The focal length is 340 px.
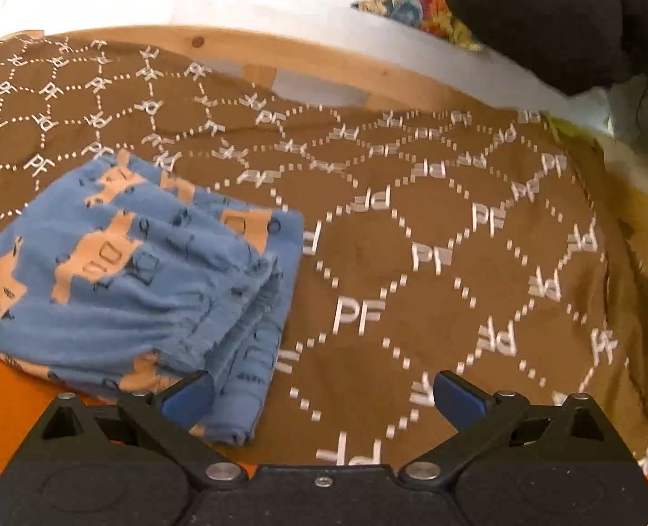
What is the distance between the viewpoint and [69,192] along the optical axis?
0.209m

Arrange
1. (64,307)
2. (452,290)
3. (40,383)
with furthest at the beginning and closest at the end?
(452,290)
(64,307)
(40,383)

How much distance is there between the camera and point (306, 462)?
0.131 metres

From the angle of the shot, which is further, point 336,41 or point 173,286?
point 336,41

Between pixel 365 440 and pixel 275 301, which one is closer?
pixel 365 440

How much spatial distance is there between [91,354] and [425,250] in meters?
0.230

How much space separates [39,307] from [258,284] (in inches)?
5.45

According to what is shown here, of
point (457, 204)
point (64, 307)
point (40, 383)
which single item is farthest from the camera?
point (457, 204)

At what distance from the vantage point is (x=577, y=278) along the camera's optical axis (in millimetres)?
230

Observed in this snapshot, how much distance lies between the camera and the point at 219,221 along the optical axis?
22.0 centimetres

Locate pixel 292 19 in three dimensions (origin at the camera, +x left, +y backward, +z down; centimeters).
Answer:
(5.1, -45.6, -40.6)

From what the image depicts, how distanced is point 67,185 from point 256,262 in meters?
0.180

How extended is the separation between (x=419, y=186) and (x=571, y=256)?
153mm

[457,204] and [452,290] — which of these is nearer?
[452,290]

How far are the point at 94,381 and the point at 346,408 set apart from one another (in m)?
0.127

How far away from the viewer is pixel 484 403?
8.5 cm

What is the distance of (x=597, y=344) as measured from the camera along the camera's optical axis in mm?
194

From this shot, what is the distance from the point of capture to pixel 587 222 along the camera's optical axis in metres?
0.254

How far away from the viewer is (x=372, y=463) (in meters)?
0.134

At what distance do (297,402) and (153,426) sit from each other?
10.8 cm

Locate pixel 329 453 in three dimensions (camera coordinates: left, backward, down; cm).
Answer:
(-0.3, -13.6, 8.6)

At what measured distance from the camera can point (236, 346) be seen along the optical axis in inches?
6.64

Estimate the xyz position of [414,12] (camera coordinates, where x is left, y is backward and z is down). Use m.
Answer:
(-0.151, -0.446, -0.429)
